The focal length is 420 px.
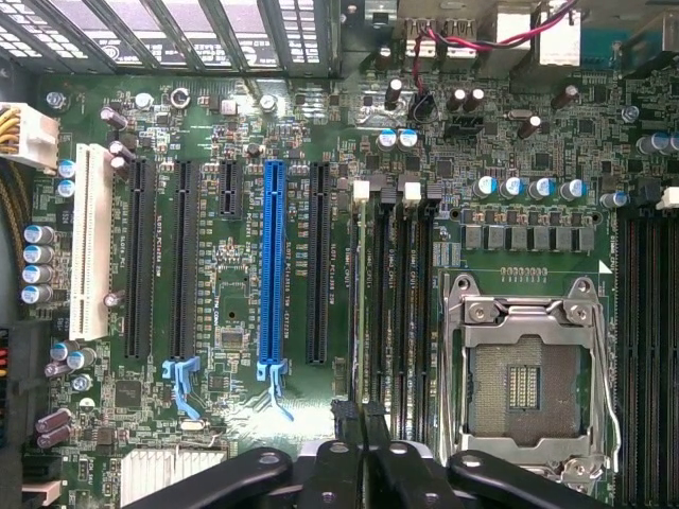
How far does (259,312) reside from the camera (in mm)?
195

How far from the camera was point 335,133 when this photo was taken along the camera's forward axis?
198 millimetres

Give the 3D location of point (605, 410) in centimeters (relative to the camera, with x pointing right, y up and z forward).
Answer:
(12.4, -7.0, 19.2)

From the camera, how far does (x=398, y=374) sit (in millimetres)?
193

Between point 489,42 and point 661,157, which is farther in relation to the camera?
point 661,157

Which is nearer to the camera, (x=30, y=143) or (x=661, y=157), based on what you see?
(x=30, y=143)

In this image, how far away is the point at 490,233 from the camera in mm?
191

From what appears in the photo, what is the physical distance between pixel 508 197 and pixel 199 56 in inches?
6.06

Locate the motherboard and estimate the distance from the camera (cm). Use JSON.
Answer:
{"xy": [509, 180], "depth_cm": 19.0}

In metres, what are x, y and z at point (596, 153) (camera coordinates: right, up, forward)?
(0.123, 0.051, 0.198)

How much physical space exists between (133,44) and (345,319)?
150mm

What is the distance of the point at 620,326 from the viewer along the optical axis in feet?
0.640

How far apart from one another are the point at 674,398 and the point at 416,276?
0.133 metres

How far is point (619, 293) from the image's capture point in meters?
0.196

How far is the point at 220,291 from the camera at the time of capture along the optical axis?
0.642ft

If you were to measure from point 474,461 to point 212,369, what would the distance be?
0.447 feet

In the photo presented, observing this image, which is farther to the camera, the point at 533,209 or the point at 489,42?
the point at 533,209

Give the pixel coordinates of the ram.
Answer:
(361, 308)

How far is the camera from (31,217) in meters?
0.195
